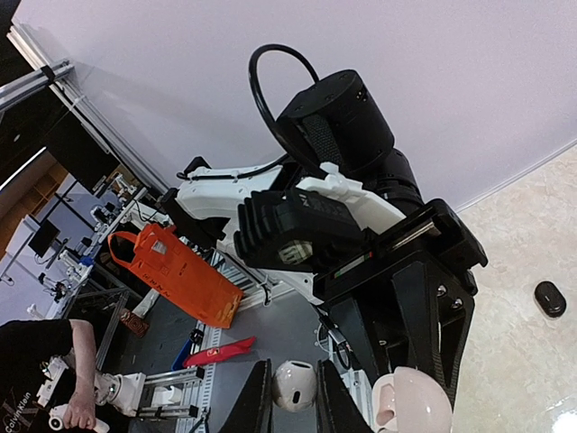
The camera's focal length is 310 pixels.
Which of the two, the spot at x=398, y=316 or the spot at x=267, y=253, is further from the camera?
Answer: The spot at x=398, y=316
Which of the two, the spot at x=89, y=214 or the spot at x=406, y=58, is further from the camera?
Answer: The spot at x=89, y=214
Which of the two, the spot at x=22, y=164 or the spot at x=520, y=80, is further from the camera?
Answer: The spot at x=22, y=164
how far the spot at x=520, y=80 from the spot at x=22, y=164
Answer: 496 cm
